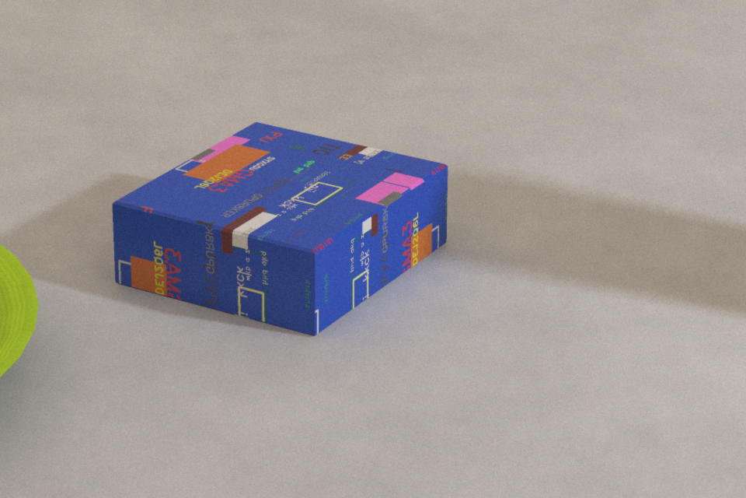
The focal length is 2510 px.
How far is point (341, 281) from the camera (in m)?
0.727
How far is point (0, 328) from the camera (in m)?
0.686
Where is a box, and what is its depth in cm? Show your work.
Pixel: (280, 226)
Edges: (128, 193), (422, 259)
Size in pixels = √((422 - 128)² + (259 - 193)²) = 301 px
Physical size ≈ 9.2 cm
Distance from the camera = focal length · physical size / size in pixels = 2510 · 9.2 / 301 = 76.7 cm
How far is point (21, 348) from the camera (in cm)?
66.8
